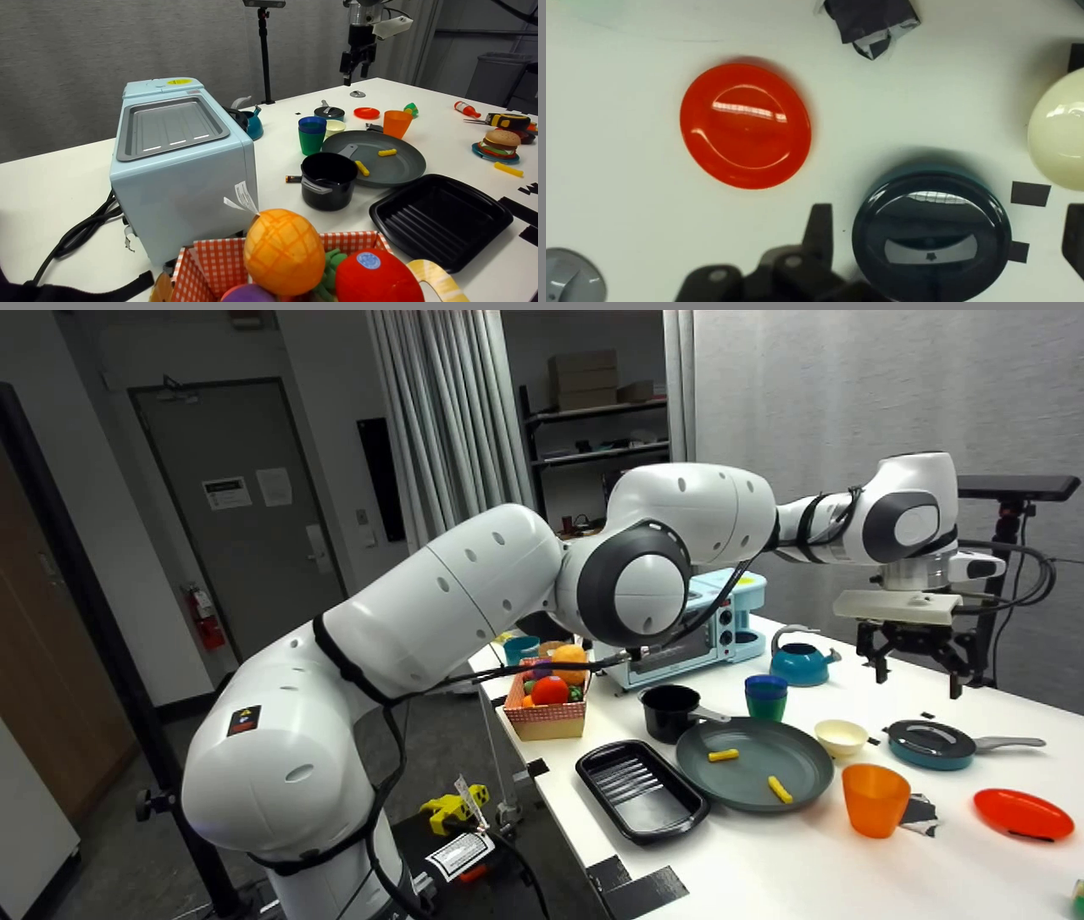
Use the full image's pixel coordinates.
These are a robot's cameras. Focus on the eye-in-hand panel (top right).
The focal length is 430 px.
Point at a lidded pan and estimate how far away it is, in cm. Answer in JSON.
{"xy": [932, 226], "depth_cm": 30.6}
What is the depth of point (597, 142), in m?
0.34
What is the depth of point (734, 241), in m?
0.37
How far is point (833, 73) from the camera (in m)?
0.30
